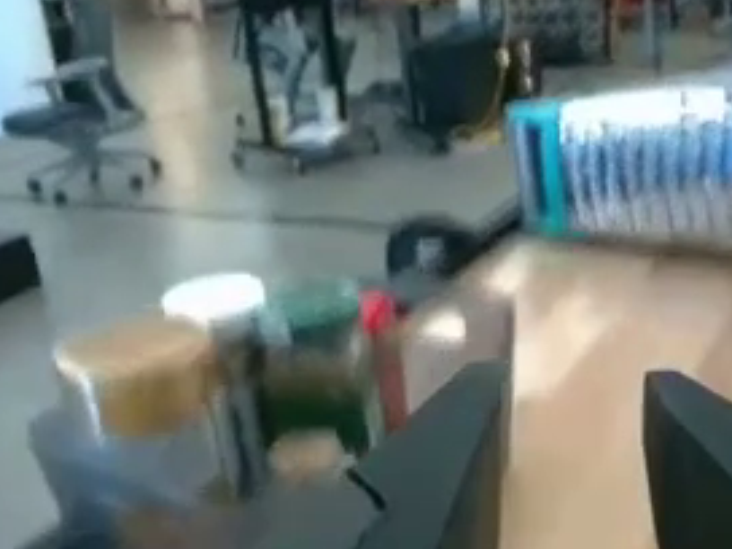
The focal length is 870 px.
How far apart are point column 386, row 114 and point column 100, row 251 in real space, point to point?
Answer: They're about 2.05 meters apart.
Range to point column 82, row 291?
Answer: 3.36 meters from the camera.
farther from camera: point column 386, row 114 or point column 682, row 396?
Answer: That would be point column 386, row 114.
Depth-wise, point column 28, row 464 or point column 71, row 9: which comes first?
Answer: Closer: point column 28, row 464
